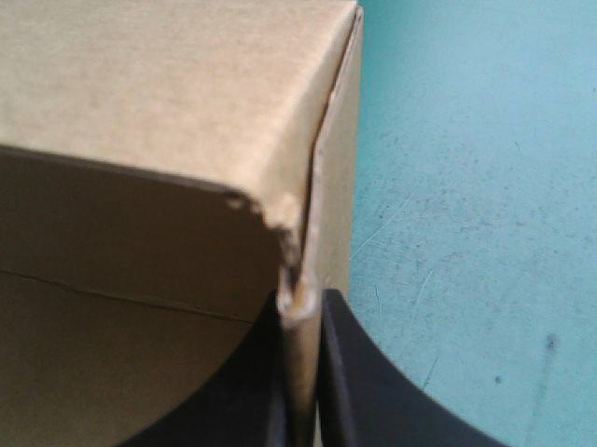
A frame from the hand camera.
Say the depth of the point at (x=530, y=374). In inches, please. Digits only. 9.7
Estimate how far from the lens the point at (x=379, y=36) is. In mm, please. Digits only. 420
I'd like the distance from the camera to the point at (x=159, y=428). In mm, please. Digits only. 63
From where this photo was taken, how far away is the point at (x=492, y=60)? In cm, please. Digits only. 39.0
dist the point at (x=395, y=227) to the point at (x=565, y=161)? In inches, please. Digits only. 5.2
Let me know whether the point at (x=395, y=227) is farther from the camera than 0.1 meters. Yes
